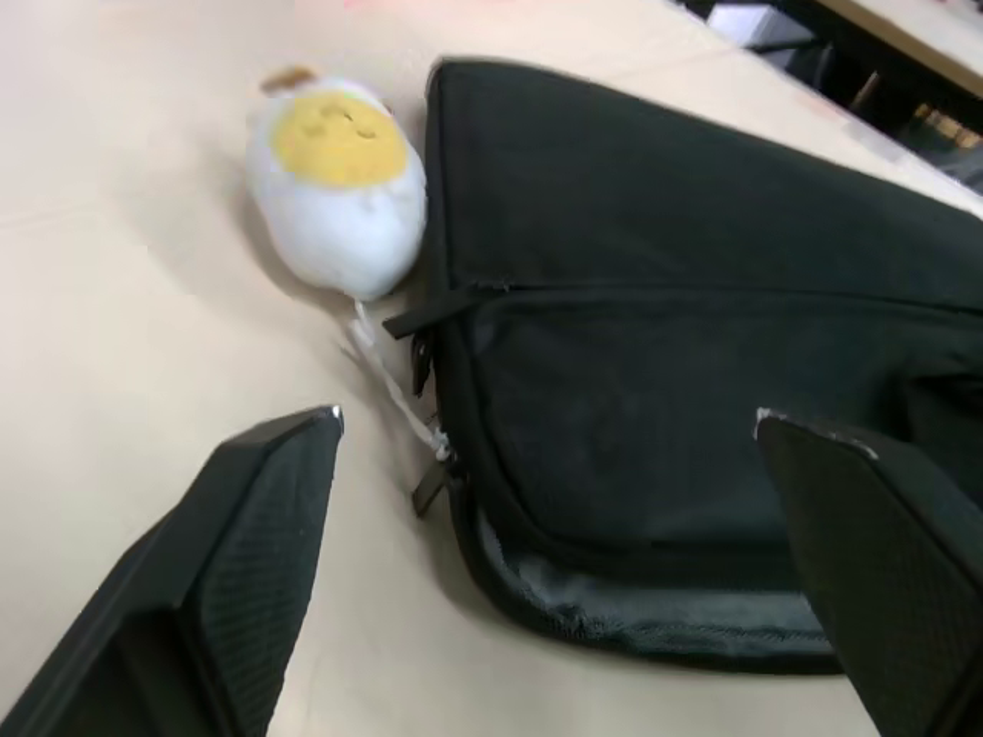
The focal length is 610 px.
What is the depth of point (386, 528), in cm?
17.5
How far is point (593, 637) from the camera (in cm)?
16.3
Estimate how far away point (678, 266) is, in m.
0.23
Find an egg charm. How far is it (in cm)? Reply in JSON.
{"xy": [335, 172], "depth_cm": 21.5}
